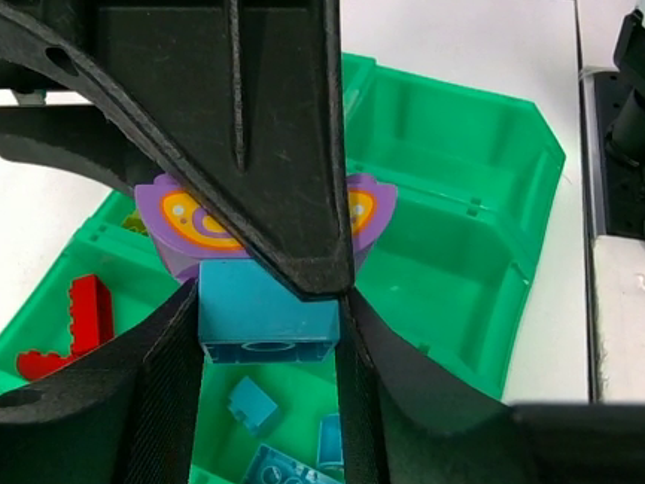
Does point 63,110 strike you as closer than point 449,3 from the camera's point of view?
Yes

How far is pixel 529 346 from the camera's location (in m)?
0.445

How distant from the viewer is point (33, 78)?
16.8 cm

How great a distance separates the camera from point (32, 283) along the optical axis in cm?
48.7

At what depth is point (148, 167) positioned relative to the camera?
16.8 cm

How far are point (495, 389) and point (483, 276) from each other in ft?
0.338

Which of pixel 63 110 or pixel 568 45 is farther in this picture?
pixel 568 45

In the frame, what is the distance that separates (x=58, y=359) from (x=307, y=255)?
1.152 ft

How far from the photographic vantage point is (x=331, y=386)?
42.9cm

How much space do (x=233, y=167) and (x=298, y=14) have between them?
0.044 metres

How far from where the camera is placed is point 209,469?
0.395 metres

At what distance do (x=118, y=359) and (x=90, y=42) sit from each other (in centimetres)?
7.7

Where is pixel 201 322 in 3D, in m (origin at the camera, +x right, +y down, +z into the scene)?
(-0.027, 0.018, 0.129)

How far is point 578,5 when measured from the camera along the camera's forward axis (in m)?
0.656

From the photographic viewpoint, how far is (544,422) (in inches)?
1.51

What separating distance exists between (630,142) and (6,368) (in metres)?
0.528

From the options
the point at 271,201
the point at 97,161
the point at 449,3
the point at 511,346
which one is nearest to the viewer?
the point at 271,201

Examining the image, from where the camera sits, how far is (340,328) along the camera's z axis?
131 millimetres

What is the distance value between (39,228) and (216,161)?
455 mm

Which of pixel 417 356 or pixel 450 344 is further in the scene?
pixel 450 344

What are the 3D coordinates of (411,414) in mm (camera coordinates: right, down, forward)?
(11, 21, 70)

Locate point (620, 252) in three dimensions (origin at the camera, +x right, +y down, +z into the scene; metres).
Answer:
(0.240, 0.008, 0.480)

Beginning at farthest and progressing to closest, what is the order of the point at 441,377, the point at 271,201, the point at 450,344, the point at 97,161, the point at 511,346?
the point at 450,344
the point at 511,346
the point at 97,161
the point at 271,201
the point at 441,377
